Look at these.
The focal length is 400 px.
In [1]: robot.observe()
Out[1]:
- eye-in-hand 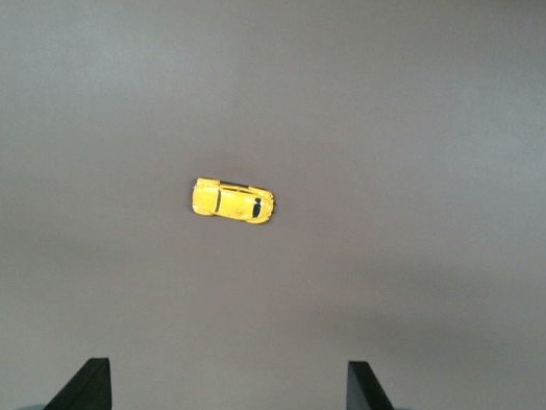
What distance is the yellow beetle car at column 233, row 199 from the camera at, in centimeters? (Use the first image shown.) 50.5 cm
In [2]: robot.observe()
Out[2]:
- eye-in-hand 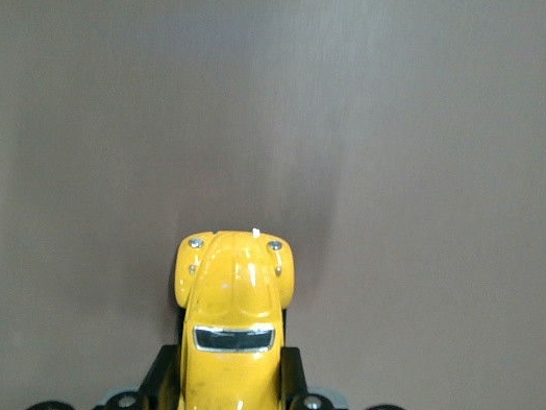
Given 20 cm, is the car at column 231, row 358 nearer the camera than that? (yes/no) yes
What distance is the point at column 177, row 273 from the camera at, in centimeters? 14.9 cm
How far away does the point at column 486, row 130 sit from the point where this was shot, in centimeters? 18.8 cm
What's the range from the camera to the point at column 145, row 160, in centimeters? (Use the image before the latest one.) 53.9 cm
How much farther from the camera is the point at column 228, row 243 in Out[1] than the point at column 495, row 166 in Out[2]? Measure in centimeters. 36.4 cm
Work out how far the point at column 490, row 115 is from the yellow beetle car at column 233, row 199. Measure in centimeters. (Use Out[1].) 34.0 cm
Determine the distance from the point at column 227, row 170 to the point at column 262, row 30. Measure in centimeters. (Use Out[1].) 18.0 cm
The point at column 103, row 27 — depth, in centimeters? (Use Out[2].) 16.7 cm
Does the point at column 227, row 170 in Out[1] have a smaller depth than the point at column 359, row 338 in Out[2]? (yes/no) no
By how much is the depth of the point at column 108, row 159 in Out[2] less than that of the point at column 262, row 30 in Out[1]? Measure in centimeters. 34.6 cm
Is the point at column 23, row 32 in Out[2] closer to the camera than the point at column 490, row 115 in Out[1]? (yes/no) yes
